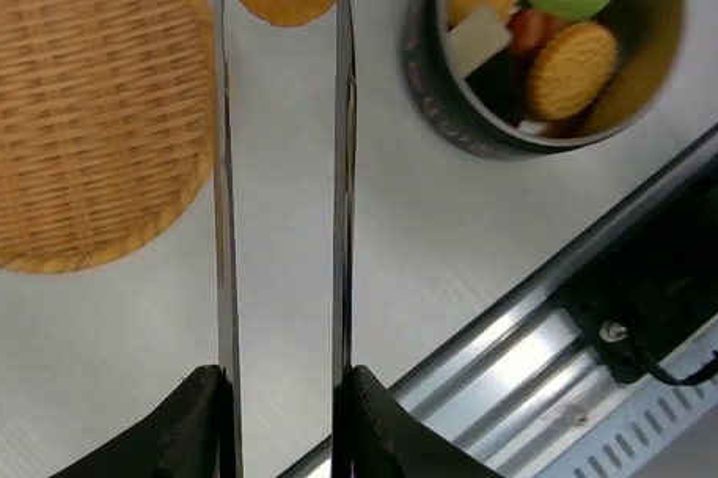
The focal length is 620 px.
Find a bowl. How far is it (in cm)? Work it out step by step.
Location: (484, 117)
Opposite edges: (402, 42), (682, 42)
Size in the image = 682 - 402 = 280 px
True size ≈ 12.7 cm
Depth = focal length × true size / size in the image = 620 × 12.7 / 280 = 28.1 cm
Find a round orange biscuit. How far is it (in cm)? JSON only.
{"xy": [572, 69], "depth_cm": 30.4}
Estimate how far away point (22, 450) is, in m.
0.327
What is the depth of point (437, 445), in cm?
9.6
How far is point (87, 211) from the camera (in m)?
0.306
